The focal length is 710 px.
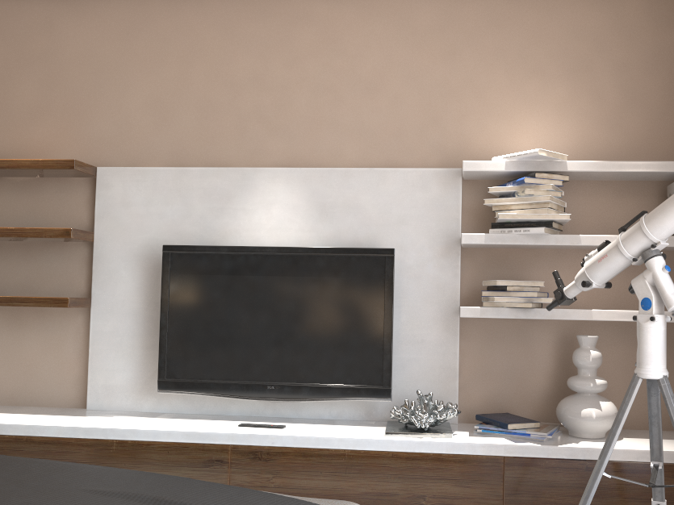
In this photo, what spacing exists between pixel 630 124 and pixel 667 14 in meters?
0.55

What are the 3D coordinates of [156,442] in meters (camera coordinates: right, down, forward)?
(-0.76, 0.81, 3.09)

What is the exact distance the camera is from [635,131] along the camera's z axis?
323 centimetres

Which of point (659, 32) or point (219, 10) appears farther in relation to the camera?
point (219, 10)

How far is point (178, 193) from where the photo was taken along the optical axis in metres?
3.59

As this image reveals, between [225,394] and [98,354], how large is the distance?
2.38ft

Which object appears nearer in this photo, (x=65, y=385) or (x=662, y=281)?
(x=662, y=281)

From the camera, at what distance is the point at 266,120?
3.57 m

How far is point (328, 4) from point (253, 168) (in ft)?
2.94

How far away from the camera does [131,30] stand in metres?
3.74

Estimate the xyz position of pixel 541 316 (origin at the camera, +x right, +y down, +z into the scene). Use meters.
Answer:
(0.89, 0.28, 3.03)

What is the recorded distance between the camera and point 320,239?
11.3ft

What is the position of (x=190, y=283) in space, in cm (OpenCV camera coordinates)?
(-68, 15, 340)

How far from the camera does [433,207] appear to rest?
131 inches

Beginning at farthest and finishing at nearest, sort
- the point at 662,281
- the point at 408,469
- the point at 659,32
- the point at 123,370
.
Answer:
the point at 123,370, the point at 659,32, the point at 408,469, the point at 662,281

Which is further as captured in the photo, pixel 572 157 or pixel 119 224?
pixel 119 224

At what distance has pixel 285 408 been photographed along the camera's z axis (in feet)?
11.2

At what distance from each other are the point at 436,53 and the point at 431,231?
0.88 meters

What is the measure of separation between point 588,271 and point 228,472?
1.71 meters

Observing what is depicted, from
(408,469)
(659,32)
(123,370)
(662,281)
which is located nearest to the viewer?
(662,281)

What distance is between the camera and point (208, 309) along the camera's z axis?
3.37 metres

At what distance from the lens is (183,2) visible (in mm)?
3696

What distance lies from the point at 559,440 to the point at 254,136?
2024 mm
